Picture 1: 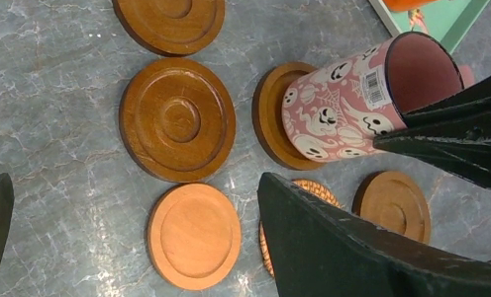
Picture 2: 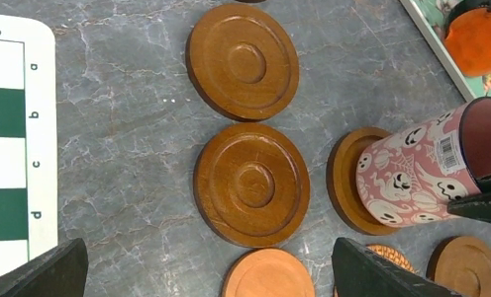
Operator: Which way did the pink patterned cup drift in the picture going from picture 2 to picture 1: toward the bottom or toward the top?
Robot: toward the top
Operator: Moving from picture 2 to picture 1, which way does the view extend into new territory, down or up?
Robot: down
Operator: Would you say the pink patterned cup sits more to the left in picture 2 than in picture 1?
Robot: no
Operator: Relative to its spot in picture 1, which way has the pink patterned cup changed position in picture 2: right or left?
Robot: right
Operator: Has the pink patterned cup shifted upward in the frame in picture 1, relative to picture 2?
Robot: yes
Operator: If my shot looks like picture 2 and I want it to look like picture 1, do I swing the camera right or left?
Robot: right
